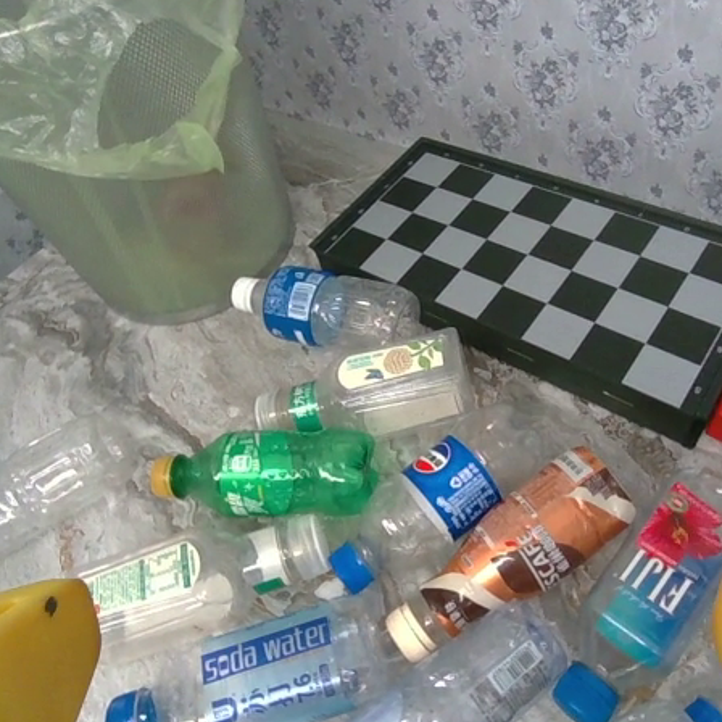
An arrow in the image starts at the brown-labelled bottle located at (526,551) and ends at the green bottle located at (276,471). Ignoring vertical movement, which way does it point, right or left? Left
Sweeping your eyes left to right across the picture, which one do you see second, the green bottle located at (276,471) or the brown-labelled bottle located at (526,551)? The brown-labelled bottle
